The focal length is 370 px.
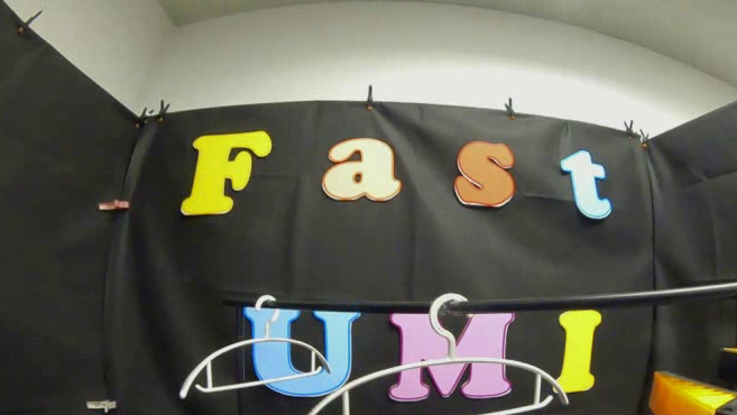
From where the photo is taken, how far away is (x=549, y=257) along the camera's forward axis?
100.4 cm

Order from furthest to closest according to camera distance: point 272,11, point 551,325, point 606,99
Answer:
1. point 272,11
2. point 606,99
3. point 551,325

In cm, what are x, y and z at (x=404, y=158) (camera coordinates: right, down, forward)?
(11.5, -18.3, 116.0)

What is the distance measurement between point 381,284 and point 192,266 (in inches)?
23.34

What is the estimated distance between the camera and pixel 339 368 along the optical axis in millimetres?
883

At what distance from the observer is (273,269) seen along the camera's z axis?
1.015 m

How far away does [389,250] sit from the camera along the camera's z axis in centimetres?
103.9

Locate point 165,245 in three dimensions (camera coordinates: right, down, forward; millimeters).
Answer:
(-664, 115, 1034)

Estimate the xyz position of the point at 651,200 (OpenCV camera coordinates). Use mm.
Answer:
(1055, -82, 1046)

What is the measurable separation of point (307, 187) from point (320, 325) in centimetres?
48.2

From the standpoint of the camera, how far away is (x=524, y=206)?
106.6 centimetres

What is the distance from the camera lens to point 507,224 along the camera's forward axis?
41.64 inches

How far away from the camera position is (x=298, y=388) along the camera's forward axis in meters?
0.855

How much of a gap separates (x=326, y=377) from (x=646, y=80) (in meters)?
2.518

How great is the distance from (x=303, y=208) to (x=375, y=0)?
6.182 ft

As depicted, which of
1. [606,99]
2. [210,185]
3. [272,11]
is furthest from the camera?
[272,11]

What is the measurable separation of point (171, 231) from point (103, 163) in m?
0.404

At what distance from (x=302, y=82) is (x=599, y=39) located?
1906mm

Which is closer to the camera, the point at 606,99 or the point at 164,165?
the point at 164,165

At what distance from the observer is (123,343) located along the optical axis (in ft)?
2.860

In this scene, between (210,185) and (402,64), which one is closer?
(210,185)

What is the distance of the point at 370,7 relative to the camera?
6.421 ft

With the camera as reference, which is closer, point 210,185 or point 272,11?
point 210,185
